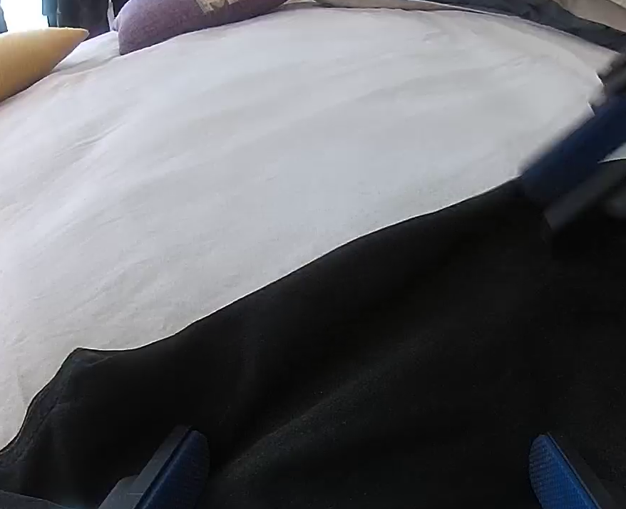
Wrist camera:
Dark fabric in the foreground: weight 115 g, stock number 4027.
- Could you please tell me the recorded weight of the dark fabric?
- 115 g
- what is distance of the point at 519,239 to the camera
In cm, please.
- 15.4 cm.
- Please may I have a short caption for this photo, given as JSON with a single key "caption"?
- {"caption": "Gripper fingers over dark fabric spread on a pale bed-like surface"}
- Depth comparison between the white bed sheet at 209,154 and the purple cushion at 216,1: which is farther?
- The purple cushion.
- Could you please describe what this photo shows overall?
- A piece of dark fabric, possibly a garment, lies across a broad pale surface that looks like a bed. Blue-padded gripper fingers reach in from the bottom and right edges, and a couple of cushions sit at the far side.
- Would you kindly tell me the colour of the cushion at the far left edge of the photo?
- Mustard yellow
